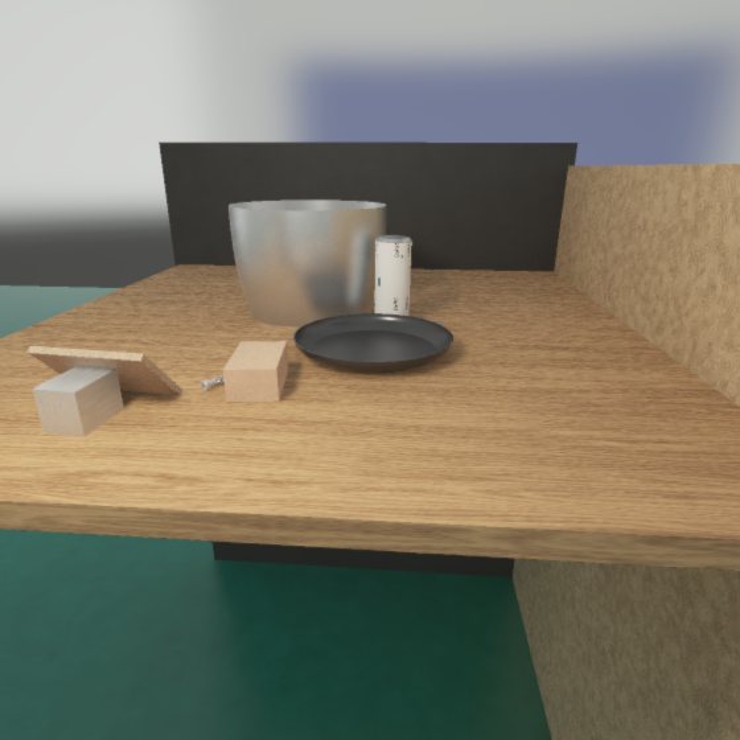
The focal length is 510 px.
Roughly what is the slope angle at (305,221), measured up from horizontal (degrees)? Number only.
90
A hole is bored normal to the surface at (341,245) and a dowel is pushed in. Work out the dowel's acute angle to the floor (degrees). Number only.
2
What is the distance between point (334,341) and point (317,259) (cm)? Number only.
12
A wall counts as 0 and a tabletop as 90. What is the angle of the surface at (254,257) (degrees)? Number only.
4
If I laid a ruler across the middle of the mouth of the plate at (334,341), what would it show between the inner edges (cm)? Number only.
21
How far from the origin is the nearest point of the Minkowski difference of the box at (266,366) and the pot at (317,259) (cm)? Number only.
17
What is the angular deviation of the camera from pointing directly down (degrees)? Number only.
69
